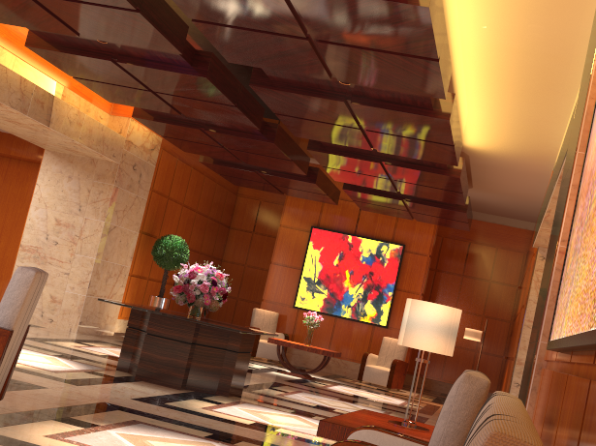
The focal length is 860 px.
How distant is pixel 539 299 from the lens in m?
6.10

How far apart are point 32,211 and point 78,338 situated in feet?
8.08

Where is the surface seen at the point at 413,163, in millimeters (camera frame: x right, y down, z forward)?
(1569, -804, 11609)

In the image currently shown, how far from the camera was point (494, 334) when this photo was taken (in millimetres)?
18822

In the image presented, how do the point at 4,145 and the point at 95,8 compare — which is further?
the point at 4,145

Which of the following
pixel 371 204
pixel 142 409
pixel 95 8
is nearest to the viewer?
pixel 142 409

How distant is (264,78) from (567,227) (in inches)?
187

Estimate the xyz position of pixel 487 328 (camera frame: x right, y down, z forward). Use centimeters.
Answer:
(424, 236, 1889)

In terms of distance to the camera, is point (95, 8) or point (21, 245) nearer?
point (95, 8)

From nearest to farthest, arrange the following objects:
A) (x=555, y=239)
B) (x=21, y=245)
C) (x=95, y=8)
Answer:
1. (x=555, y=239)
2. (x=95, y=8)
3. (x=21, y=245)

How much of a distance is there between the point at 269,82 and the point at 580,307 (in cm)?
672

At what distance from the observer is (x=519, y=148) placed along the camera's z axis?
12748 millimetres

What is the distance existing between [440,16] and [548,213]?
3688 millimetres

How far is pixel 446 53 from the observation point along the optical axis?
7.30 meters

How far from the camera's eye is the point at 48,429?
5.51 meters

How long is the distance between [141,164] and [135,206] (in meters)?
0.71

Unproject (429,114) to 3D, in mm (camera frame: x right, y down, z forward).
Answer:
(1346, -1108, 8710)

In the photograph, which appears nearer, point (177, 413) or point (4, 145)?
point (177, 413)

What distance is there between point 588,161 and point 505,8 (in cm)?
437

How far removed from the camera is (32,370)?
8.18 meters

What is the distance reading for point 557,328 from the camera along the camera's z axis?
11.9ft

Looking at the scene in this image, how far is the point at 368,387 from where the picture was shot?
614 inches

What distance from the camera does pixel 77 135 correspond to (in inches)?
491
